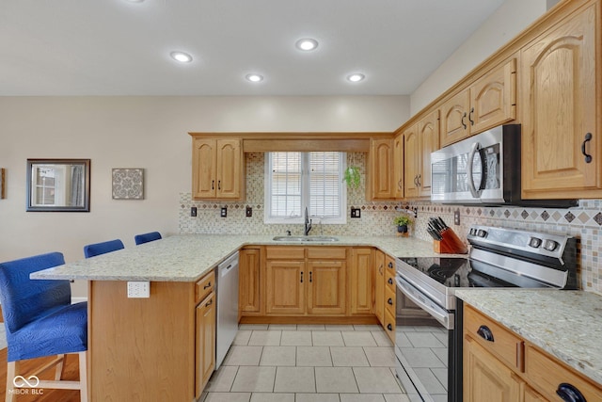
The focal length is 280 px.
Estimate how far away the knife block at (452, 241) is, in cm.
237.3
